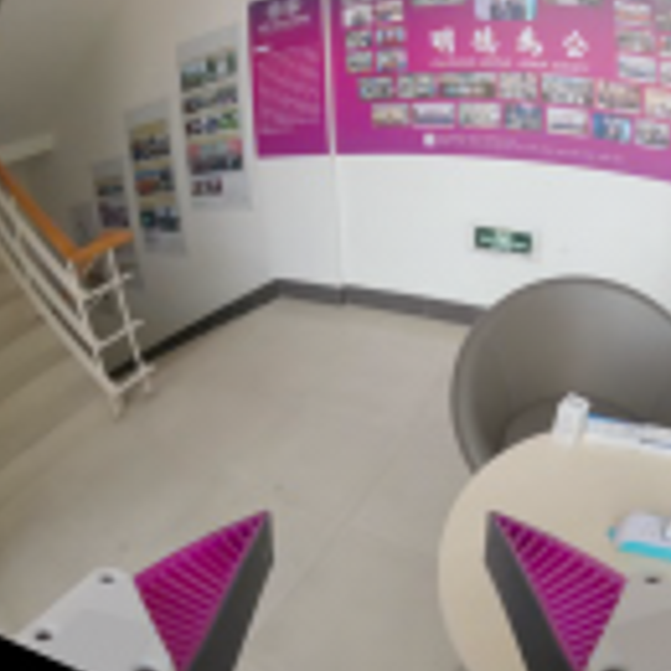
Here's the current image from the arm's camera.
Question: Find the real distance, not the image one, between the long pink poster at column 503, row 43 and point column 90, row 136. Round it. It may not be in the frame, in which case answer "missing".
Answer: 401 cm

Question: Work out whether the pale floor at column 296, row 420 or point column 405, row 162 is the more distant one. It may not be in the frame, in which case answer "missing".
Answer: point column 405, row 162

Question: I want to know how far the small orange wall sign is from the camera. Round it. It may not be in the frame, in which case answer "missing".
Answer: missing

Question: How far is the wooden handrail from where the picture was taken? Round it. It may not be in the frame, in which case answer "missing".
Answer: 175 cm

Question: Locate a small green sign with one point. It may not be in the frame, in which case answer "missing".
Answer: column 492, row 240

